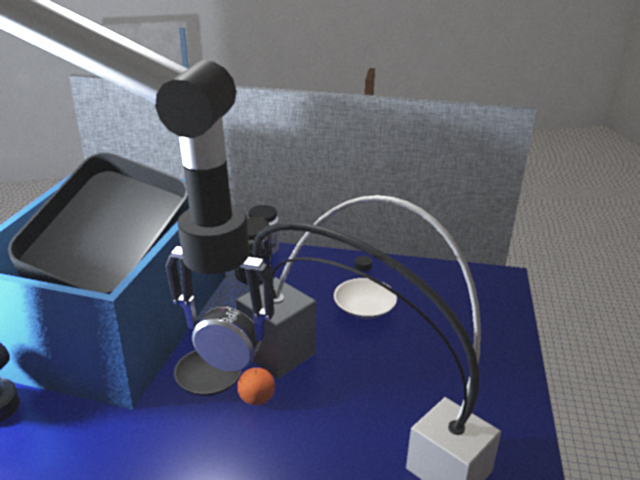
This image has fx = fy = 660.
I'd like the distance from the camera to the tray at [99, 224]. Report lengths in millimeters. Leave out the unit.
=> 1195
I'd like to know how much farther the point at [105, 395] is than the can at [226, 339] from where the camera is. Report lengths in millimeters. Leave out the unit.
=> 247
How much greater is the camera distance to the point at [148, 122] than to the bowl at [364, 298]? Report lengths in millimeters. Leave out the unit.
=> 451
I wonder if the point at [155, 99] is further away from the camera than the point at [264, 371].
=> no
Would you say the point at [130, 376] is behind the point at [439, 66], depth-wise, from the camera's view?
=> no
